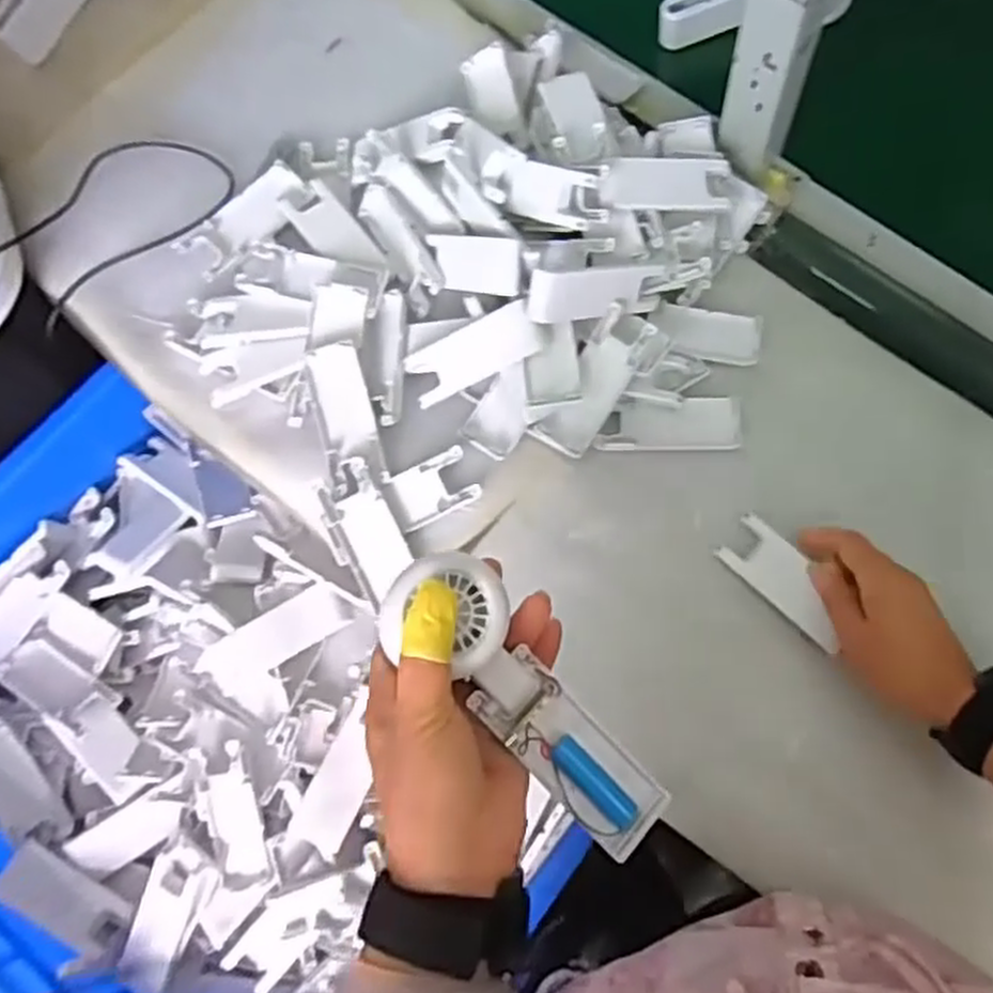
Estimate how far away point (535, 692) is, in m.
0.374
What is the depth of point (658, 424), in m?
0.579
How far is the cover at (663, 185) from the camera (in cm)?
59.3
